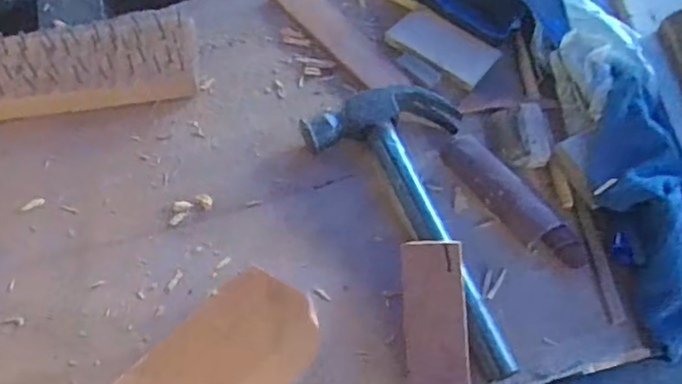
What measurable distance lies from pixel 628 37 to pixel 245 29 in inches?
12.72

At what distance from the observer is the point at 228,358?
0.365 m

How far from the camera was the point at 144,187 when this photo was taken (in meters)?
0.498

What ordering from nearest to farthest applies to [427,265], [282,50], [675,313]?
[427,265] < [675,313] < [282,50]

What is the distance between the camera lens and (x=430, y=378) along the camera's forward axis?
1.279 feet

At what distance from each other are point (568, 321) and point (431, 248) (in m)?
0.127

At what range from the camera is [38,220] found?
486mm

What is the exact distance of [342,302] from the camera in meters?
0.454

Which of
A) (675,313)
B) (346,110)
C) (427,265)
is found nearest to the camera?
(427,265)

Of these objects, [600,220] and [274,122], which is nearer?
[600,220]

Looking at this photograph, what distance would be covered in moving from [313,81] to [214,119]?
0.298 feet

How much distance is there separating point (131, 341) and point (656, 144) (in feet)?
1.316

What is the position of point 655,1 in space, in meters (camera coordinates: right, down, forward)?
(0.272, -0.165, 0.555)

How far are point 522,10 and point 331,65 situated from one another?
17.5 cm

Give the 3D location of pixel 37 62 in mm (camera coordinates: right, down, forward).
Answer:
(-246, -105, 526)

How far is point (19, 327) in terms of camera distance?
44.4cm

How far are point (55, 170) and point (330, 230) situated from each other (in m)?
0.222

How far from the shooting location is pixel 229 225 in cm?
48.4

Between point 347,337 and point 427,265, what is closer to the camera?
point 427,265

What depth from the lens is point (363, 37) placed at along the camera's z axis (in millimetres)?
575

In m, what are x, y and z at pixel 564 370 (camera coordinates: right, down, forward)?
(0.151, 0.120, 0.433)

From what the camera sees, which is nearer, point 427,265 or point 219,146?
point 427,265

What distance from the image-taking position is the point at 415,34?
57.0 centimetres
